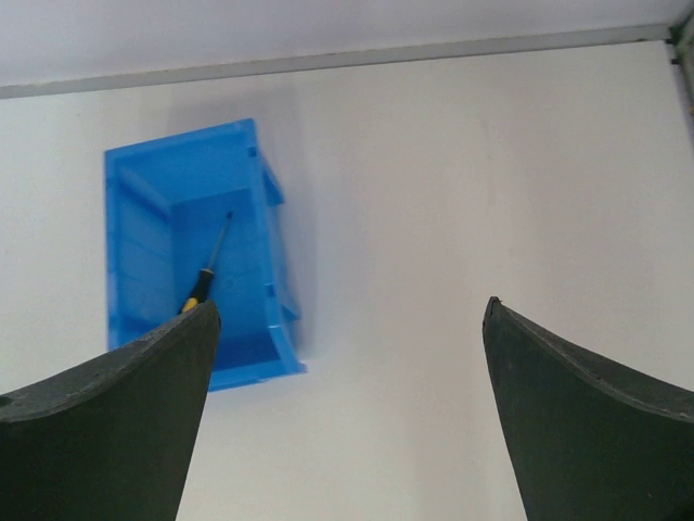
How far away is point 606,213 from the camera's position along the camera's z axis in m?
0.496

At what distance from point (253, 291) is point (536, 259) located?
12.01 inches

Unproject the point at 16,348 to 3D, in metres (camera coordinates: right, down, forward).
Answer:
(-0.373, 0.100, 0.529)

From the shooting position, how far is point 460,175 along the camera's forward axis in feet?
1.729

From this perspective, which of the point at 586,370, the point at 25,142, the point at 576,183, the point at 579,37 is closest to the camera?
the point at 586,370

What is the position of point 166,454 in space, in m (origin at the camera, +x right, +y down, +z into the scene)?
(-0.041, 0.044, 0.106)

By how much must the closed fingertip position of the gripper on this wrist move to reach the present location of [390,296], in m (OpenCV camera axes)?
(0.046, 0.022, 0.348)

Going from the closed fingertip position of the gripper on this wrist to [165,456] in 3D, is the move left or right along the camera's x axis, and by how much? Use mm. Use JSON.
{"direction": "left", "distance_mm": 42}

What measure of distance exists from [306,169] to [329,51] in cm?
16.7

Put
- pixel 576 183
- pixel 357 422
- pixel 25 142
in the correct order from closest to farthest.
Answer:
pixel 357 422 → pixel 576 183 → pixel 25 142

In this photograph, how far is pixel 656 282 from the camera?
470 millimetres

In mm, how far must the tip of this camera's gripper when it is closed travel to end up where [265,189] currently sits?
347

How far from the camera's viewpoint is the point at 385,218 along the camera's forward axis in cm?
52.3

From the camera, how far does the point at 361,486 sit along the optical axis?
44.8cm

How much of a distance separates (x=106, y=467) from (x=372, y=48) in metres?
0.596

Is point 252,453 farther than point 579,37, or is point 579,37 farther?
point 579,37

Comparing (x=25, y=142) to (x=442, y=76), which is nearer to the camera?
(x=442, y=76)

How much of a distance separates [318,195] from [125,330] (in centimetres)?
24.6

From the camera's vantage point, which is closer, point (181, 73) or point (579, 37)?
point (579, 37)

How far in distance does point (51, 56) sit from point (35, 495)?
0.685m

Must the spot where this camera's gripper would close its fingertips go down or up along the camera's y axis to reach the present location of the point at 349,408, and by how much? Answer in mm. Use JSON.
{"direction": "down", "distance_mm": 132}

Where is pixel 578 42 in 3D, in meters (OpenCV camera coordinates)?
(0.282, -0.265, 0.561)

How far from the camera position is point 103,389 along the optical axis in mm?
81

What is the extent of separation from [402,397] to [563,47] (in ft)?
1.503

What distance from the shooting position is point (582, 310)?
47.1 centimetres

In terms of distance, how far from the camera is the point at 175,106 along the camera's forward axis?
1.956ft

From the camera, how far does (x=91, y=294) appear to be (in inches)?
21.14
